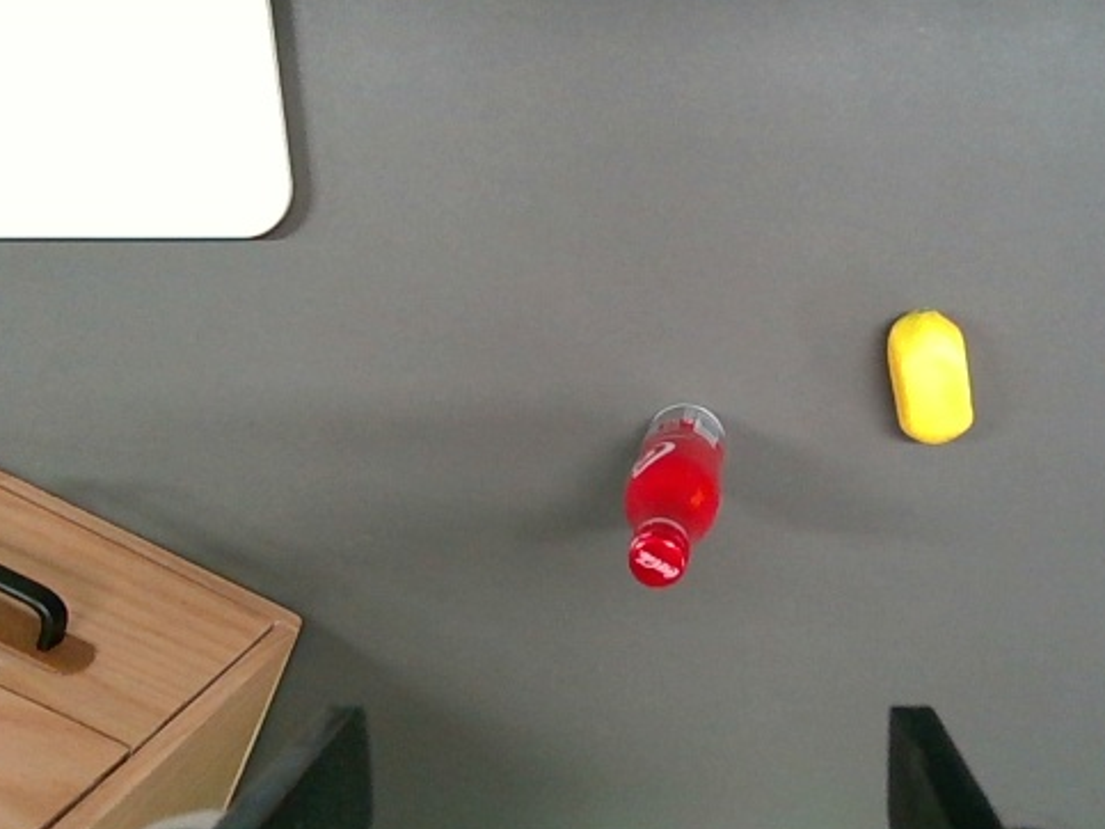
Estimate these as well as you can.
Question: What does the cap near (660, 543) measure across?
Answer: ~2.8 cm

